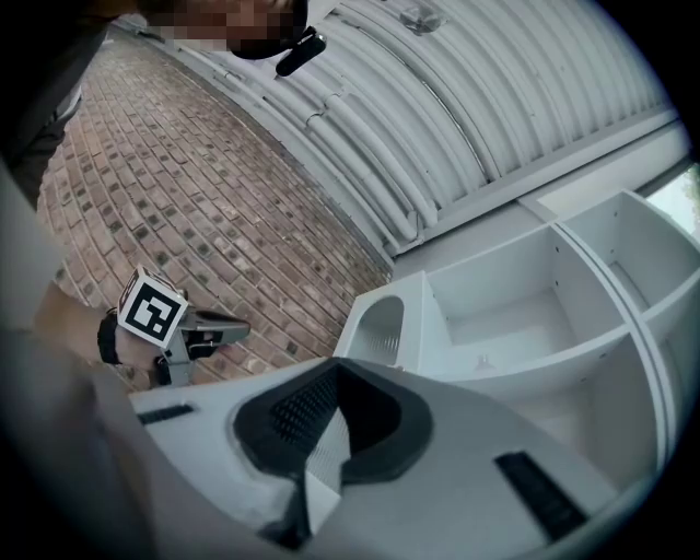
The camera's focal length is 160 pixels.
Q: quick check: the door at x=382, y=329 or the spot at pixel x=322, y=259 closer to cam? Reply in plain English.
A: The door at x=382, y=329 is closer.
Q: how far apart the spot at pixel x=492, y=199 and the door at x=382, y=329
Measure in millimeters. Reply in plain English.
A: Estimated: 1123 mm.
Q: camera to the spot at pixel x=492, y=199 distance pls
Measure in millimeters. Reply in plain English.
A: It's about 825 mm away.
Q: What's the range from the camera to the spot at pixel x=478, y=264, in millimeters? Reply in plain English.
A: Roughly 391 mm.
Q: Give me the range from the camera to the spot at pixel x=409, y=219. Measure in millimeters. Reply in plain English.
A: That's 1193 mm.
Q: Does the spot at pixel x=358, y=246 or the spot at pixel x=374, y=303 sit farther from the camera? Reply in plain English.
A: The spot at pixel x=358, y=246, by depth.
Q: Report the depth value at the spot at pixel x=365, y=210. Measure in millimeters. Reply in plain English.
A: Roughly 1007 mm from the viewpoint.
Q: For the log: distance between the spot at pixel x=322, y=259 and the spot at pixel x=365, y=210, in millimeters? Reply in plain English.
A: Estimated: 476 mm.
